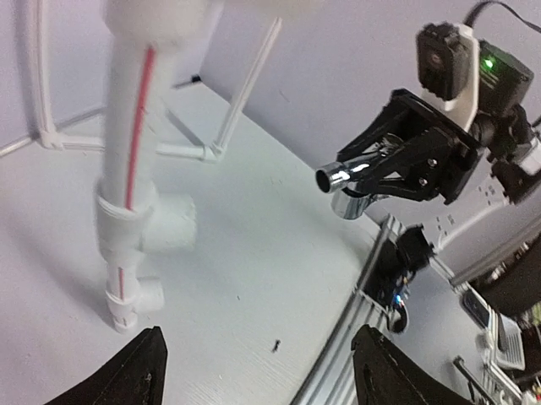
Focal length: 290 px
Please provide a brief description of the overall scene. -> A pale work surface is viewed at a tilt, with a blurred upright pipe assembly on the left and a pipe frame behind it. On the right, a dark robotic device holds a shiny metallic object near the edge of the surface. Various dark items and equipment are visible beyond the edge.
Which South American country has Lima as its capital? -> Peru
Please tell me the depth of the pipe stand @ 127,170 as seen from the camera. Measure in inches. Tell me briefly. -> 4.4 inches or so.
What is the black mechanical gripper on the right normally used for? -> It is normally used for grasping and manipulating objects.
In this picture, how far from the camera is the shiny faucet @ 342,177 (inches)? Tell me briefly. -> Its depth is about 7.6 inches.
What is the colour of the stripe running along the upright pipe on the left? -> The stripe is red.
